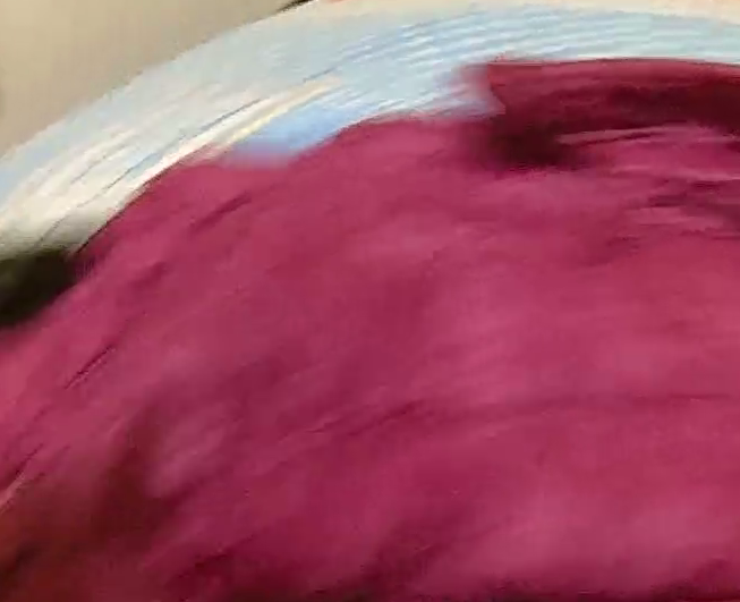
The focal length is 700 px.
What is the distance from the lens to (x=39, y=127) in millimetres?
1731

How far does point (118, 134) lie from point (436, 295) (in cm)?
65.8

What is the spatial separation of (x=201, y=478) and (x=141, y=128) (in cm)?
66.2

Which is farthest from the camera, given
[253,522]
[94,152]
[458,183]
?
[94,152]

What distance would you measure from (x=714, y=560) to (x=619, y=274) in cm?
13.4

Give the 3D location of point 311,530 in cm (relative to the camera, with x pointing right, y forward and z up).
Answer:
(-1.7, 18.1, -6.0)

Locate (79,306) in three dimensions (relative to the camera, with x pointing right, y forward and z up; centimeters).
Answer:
(-14.5, 33.1, 0.6)

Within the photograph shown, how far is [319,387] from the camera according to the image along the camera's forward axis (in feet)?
0.748

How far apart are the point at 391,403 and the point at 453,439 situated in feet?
0.083

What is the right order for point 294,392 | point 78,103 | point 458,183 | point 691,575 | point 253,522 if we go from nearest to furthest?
1. point 691,575
2. point 253,522
3. point 294,392
4. point 458,183
5. point 78,103

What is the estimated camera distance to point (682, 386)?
0.668ft

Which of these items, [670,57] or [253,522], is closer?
[253,522]

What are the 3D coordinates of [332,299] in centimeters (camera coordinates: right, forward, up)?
(-1.4, 26.8, 0.1)

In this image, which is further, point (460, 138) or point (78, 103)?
point (78, 103)

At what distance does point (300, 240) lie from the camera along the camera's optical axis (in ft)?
1.003

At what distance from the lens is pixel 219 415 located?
222 mm

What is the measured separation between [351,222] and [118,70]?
1886 mm

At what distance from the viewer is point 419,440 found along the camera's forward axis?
20.3cm

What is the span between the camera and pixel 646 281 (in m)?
0.256

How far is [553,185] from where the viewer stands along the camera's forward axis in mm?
344

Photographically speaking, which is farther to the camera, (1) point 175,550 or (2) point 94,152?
(2) point 94,152

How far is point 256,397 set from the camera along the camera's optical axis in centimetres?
22.6

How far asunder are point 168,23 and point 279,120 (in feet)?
5.413
